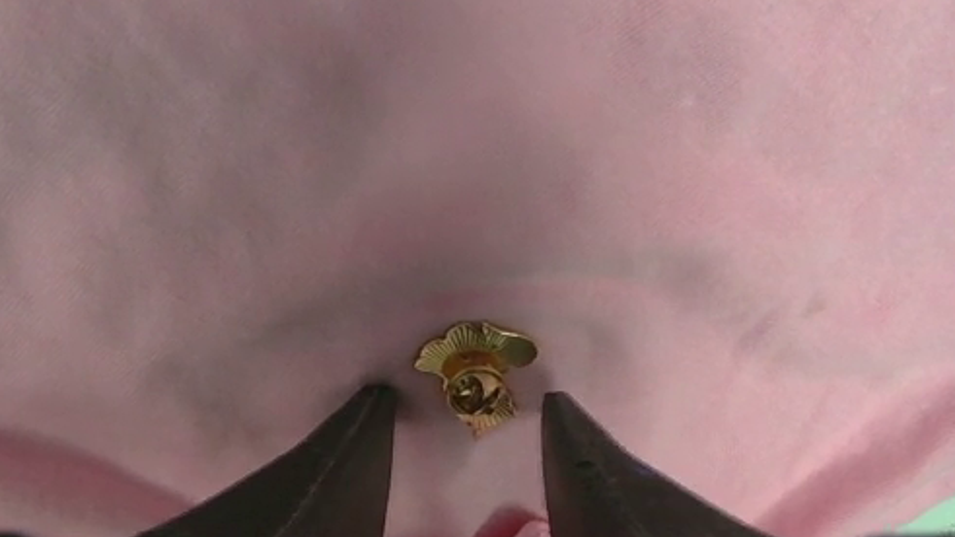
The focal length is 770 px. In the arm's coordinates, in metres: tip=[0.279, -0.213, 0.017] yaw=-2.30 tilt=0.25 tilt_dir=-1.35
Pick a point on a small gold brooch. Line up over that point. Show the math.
Small gold brooch: at (475, 353)
Going straight down, the gripper lands at: (463, 404)
Offset right in the image ≈ 0.002 m
Offset up in the image ≈ 0.014 m
Image right, in the arm's axes = (cos(yaw), sin(yaw)) = (cos(-2.30), sin(-2.30)) = (-0.666, -0.746)
Image up, in the arm's axes = (-sin(yaw), cos(yaw)) = (0.746, -0.666)
Move = offset right × image right + offset up × image up = 0.002 × (-0.666, -0.746) + 0.014 × (0.746, -0.666) = (0.009, -0.011) m
Goal = tip + move = (0.279, -0.213) + (0.009, -0.011) = (0.288, -0.224) m
Length of the move = √(0.009² + (-0.011)²) = 0.014 m
Lined up before the move (within 0.02 m)? 0.014 < 0.02, so yes
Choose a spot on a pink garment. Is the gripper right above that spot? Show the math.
Pink garment: at (734, 119)
Going straight down, the gripper lands at: (463, 404)
Offset right in the image ≈ 0.042 m
Offset up in the image ≈ 0.059 m
Image right, in the arm's axes = (cos(yaw), sin(yaw)) = (cos(-2.30), sin(-2.30)) = (-0.666, -0.746)
Image up, in the arm's axes = (-sin(yaw), cos(yaw)) = (0.746, -0.666)
Move = offset right × image right + offset up × image up = 0.042 × (-0.666, -0.746) + 0.059 × (0.746, -0.666) = (0.016, -0.071) m
Goal = tip + move = (0.279, -0.213) + (0.016, -0.071) = (0.295, -0.284) m
Length of the move = √(0.016² + (-0.071)²) = 0.073 m
Lined up (within 0.02 m)? 0.073 ≥ 0.02, so no
